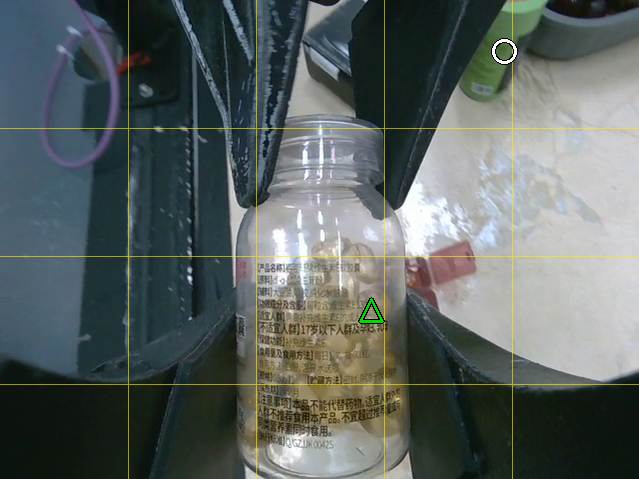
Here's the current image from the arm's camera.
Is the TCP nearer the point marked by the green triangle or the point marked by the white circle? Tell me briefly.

The point marked by the green triangle sits closer.

